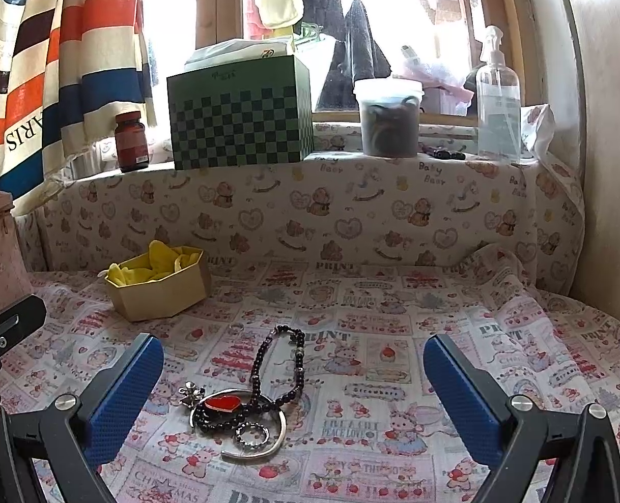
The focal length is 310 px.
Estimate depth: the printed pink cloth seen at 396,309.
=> 31 cm
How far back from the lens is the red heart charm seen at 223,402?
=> 19 cm
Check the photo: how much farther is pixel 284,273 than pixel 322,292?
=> 6 cm
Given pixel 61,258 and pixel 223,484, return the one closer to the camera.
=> pixel 223,484
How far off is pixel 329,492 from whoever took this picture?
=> 13 cm
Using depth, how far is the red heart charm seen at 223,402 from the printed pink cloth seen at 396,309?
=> 20 cm
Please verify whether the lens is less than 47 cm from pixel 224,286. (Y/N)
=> Y
